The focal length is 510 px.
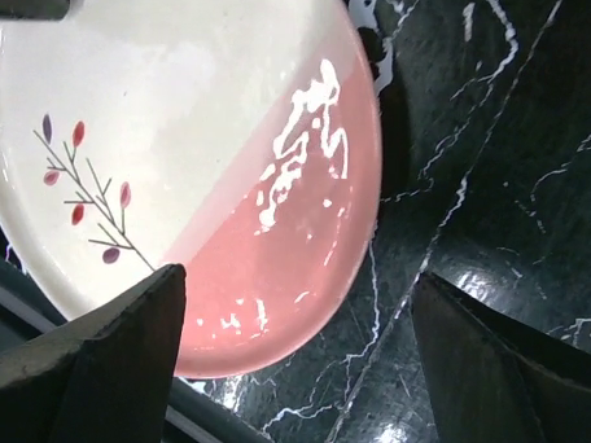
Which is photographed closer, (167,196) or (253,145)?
(253,145)

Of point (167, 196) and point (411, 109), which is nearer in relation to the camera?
point (411, 109)

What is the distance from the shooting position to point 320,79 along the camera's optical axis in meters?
0.179

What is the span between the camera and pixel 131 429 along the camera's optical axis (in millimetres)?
105

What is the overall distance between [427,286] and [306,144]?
78 mm

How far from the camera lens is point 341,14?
168 mm

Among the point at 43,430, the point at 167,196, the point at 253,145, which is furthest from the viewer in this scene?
the point at 167,196

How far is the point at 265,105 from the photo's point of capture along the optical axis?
0.629ft

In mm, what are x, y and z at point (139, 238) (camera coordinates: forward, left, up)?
(235, 72, -8)

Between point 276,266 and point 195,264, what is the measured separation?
0.135 feet

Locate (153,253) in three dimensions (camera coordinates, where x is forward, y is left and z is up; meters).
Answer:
(0.234, 0.065, -0.015)

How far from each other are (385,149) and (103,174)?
13.1 cm

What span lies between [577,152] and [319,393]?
0.141 metres

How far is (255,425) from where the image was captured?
0.244 m

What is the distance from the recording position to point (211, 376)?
0.748 ft

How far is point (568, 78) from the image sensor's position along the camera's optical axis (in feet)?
0.502

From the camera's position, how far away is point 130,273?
0.243m
